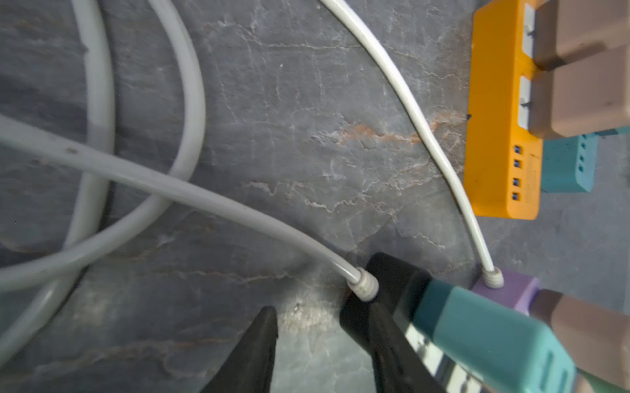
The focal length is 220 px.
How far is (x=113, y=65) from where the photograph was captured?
8.1 centimetres

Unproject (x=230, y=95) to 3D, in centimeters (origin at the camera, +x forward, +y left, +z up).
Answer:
(10.0, 4.0, 4.1)

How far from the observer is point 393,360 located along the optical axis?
0.07 metres

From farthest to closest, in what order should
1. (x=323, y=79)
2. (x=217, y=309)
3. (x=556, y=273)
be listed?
(x=556, y=273) → (x=323, y=79) → (x=217, y=309)

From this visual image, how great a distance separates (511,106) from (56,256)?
0.25m

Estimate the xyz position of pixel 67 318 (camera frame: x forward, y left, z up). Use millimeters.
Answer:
(77, 88, -41)

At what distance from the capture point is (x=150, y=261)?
0.287 feet

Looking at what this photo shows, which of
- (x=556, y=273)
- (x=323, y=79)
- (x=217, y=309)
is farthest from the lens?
(x=556, y=273)

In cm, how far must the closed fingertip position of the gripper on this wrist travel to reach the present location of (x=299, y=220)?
4.4

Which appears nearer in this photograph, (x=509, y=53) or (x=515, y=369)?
(x=515, y=369)

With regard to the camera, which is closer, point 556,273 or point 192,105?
point 192,105

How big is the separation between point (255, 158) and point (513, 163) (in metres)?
0.17

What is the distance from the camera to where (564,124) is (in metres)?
0.14

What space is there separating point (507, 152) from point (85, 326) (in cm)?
23.8

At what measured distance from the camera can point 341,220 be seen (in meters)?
0.13

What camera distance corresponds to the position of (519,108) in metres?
0.15

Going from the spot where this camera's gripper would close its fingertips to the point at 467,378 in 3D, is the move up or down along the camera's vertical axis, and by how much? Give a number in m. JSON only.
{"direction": "down", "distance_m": 0.053}

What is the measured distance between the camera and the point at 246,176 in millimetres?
103

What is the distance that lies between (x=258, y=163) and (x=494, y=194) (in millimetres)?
163

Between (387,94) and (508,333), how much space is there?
125 millimetres

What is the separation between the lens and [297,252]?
11.5cm

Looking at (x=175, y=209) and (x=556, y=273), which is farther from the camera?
(x=556, y=273)

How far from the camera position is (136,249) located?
8.6 cm

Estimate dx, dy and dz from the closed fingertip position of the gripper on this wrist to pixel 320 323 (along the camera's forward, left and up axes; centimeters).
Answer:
(2.8, -0.1, -1.6)

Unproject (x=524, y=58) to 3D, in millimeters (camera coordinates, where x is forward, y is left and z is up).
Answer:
(157, -146, 90)

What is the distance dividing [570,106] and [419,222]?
11.6 centimetres

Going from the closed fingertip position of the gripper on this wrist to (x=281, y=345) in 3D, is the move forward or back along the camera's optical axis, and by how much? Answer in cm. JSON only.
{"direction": "forward", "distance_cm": 1.8}
